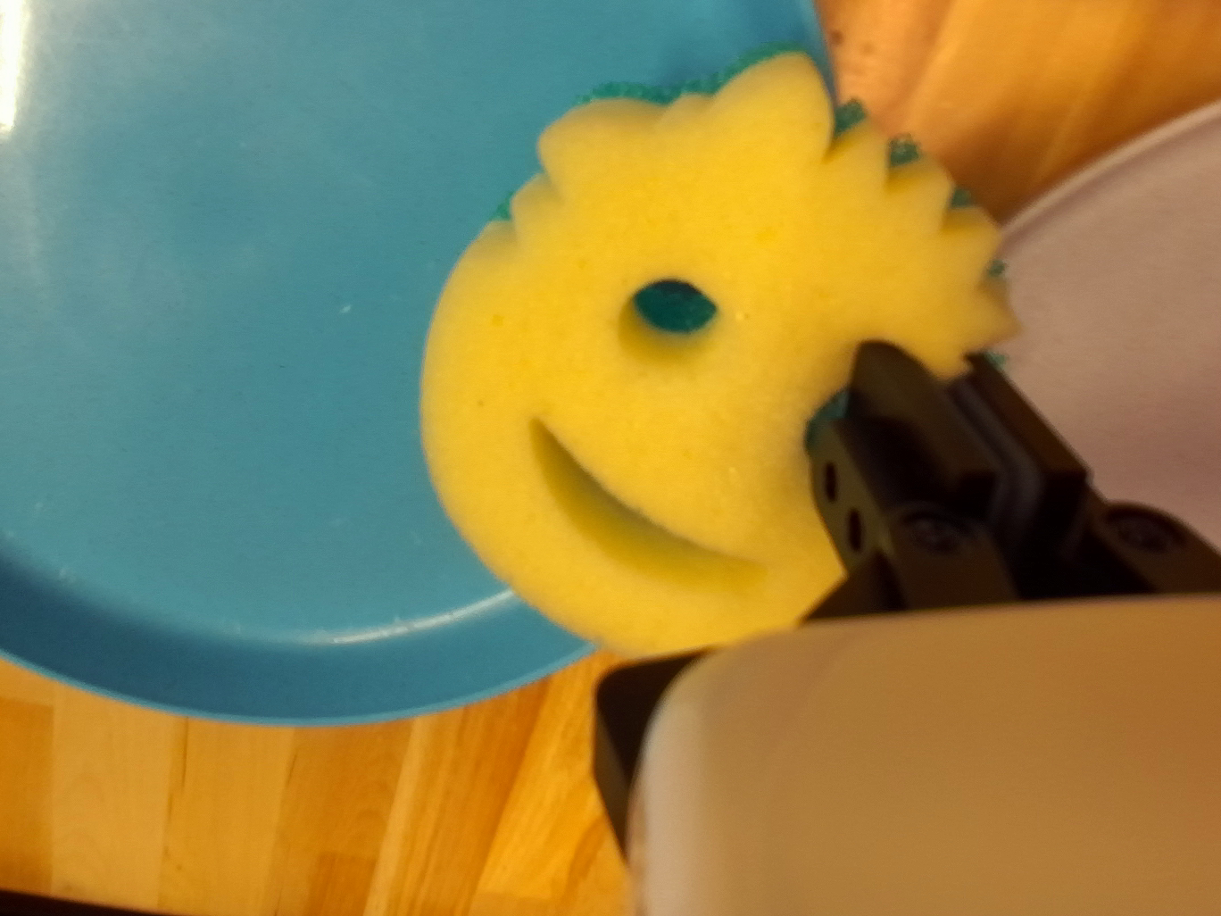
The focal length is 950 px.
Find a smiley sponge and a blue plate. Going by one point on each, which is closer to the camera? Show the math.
Smiley sponge: pixel (722, 245), depth ≈ 14.3 cm
Blue plate: pixel (97, 184), depth ≈ 20.7 cm
Depths: 14.3 < 20.7
Closer to the camera: smiley sponge
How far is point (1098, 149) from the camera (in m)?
0.205
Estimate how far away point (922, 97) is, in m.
0.200
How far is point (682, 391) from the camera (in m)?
0.153
